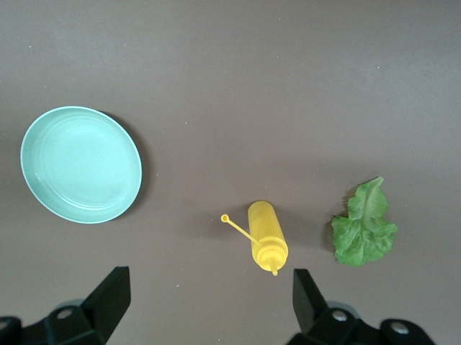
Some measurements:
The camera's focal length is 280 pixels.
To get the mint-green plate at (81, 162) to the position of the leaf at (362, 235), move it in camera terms 49 centimeters right, 13 centimeters down and 3 centimeters forward.
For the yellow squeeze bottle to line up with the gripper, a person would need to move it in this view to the left.
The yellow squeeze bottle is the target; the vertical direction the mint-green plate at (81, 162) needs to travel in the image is down.
